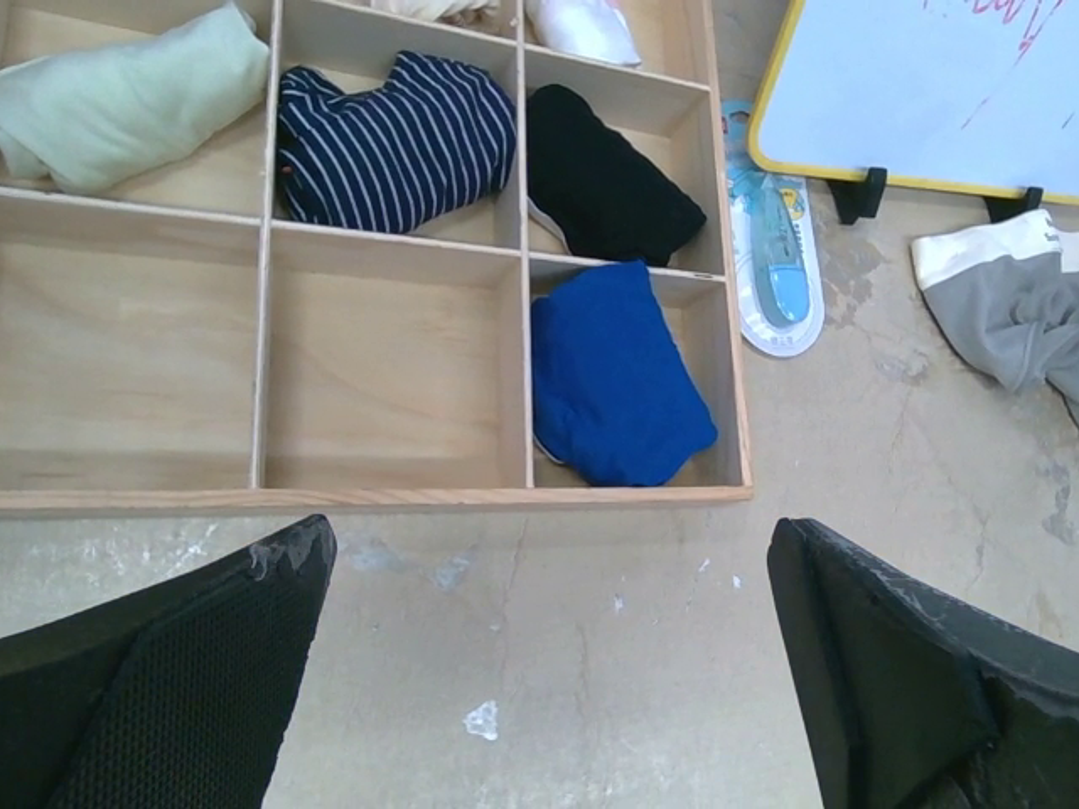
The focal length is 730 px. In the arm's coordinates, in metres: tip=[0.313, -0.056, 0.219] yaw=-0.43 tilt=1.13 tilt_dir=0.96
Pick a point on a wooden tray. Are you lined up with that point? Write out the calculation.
Wooden tray: pixel (169, 353)
Spot straight below the gripper: (418, 575)
Offset right in the picture ≈ -0.113 m
Offset up in the picture ≈ 0.090 m
Picture right, in the arm's axes = (cos(yaw), sin(yaw)) = (cos(-0.43), sin(-0.43)) = (0.909, -0.417)
Picture up, in the arm's axes = (-sin(yaw), cos(yaw)) = (0.417, 0.909)
Move = offset right × picture right + offset up × picture up = -0.113 × (0.909, -0.417) + 0.090 × (0.417, 0.909) = (-0.065, 0.129) m
Target = tip + move = (0.313, -0.056) + (-0.065, 0.129) = (0.248, 0.073) m
Distance to move = √((-0.065)² + 0.129²) = 0.144 m
Lined up (within 0.02 m)? 0.144 ≥ 0.02, so no
